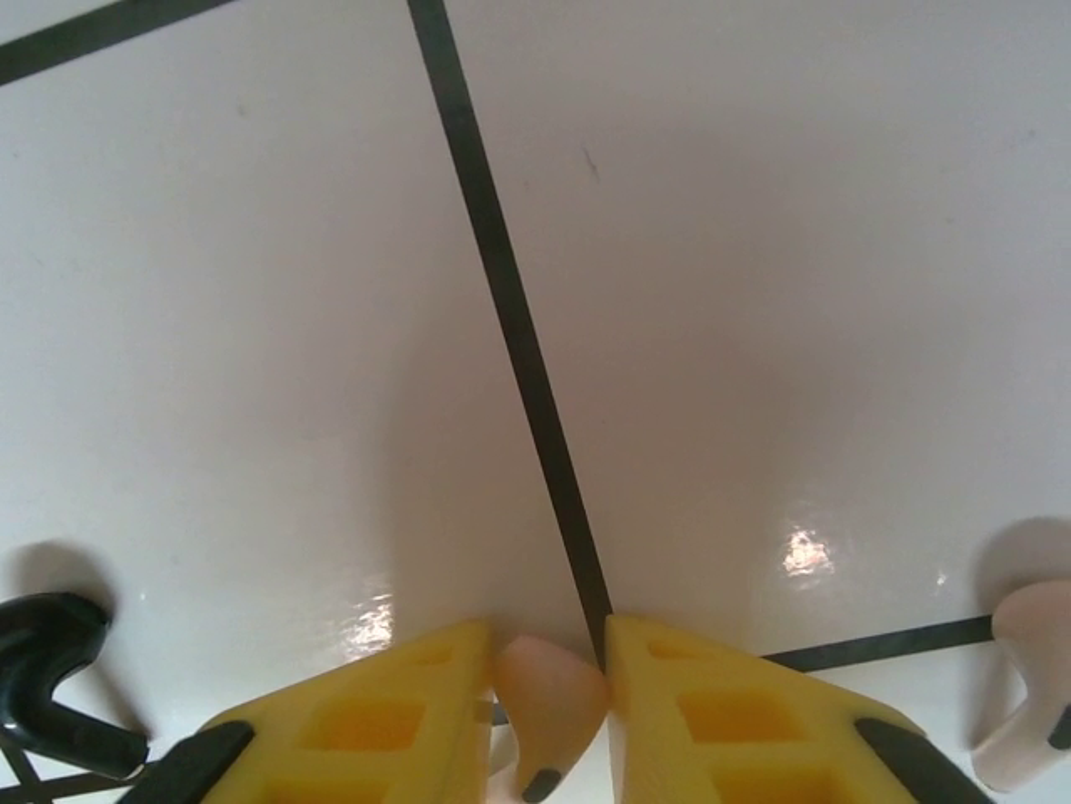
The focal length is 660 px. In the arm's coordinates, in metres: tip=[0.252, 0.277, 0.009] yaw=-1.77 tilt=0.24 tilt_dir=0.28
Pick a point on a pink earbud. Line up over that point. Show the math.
Pink earbud: pixel (551, 712)
Spot straight below the gripper: (549, 653)
Gap right in the picture ≈ 0.000 m
Gap up in the picture ≈ -0.007 m
Picture right, in the arm's axes = (cos(yaw), sin(yaw)) = (cos(-1.77), sin(-1.77)) = (-0.198, -0.980)
Picture up, in the arm's axes = (-sin(yaw), cos(yaw)) = (0.980, -0.198)
Move = gap right × picture right + gap up × picture up = 0.000 × (-0.198, -0.980) + (-0.007) × (0.980, -0.198) = (-0.007, 0.001) m
New position = tip + move = (0.252, 0.277) + (-0.007, 0.001) = (0.245, 0.278) m
Distance to move = √((-0.007)² + 0.001²) = 0.007 m
Lined up before the move (within 0.02 m)? 0.007 < 0.02, so yes
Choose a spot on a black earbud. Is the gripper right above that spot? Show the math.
Black earbud: pixel (51, 672)
Spot straight below the gripper: (549, 653)
Gap right in the picture ≈ -0.070 m
Gap up in the picture ≈ -0.002 m
Picture right, in the arm's axes = (cos(yaw), sin(yaw)) = (cos(-1.77), sin(-1.77)) = (-0.198, -0.980)
Picture up, in the arm's axes = (-sin(yaw), cos(yaw)) = (0.980, -0.198)
Move = gap right × picture right + gap up × picture up = -0.070 × (-0.198, -0.980) + (-0.002) × (0.980, -0.198) = (0.012, 0.069) m
New position = tip + move = (0.252, 0.277) + (0.012, 0.069) = (0.264, 0.346) m
Distance to move = √(0.012² + 0.069²) = 0.070 m
Lined up (within 0.02 m)? 0.070 ≥ 0.02, so no
